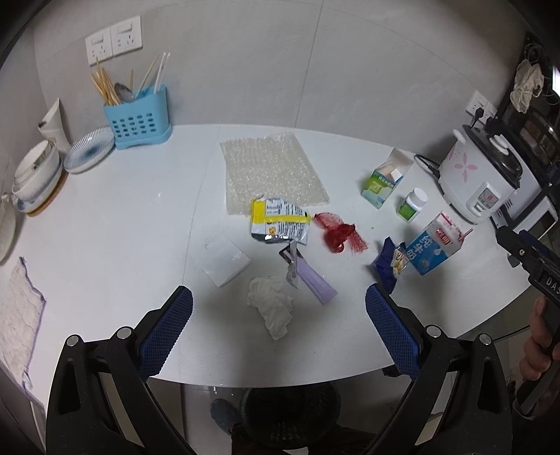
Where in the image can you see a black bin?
(291, 417)

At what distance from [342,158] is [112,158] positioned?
1.867 feet

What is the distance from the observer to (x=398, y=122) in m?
0.484

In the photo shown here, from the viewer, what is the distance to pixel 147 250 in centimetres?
29.2

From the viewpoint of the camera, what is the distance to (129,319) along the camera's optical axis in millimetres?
230

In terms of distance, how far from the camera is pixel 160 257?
289 millimetres

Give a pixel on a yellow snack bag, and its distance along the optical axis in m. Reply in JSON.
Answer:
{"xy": [278, 224], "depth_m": 0.322}

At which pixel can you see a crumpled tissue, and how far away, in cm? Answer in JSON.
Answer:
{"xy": [271, 308], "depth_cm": 27.5}

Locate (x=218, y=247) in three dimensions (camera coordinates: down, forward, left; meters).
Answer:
(0.026, 0.313, 0.088)

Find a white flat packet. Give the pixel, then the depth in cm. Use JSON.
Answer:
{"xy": [226, 261], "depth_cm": 30.3}

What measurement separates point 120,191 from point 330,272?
1.385 ft

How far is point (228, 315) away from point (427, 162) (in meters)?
0.728

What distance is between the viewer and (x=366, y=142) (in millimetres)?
545

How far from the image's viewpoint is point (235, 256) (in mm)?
309

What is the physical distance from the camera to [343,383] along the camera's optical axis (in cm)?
88.6

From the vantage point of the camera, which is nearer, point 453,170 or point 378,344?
point 378,344

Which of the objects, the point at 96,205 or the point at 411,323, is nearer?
the point at 411,323

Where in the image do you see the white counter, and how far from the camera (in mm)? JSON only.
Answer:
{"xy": [105, 217], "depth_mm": 309}

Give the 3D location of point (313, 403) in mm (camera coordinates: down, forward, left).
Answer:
(578, 540, -120)

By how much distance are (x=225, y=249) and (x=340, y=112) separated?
0.438m

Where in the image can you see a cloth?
(18, 315)

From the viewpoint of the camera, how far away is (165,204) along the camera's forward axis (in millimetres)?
343

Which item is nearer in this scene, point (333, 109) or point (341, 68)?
point (341, 68)
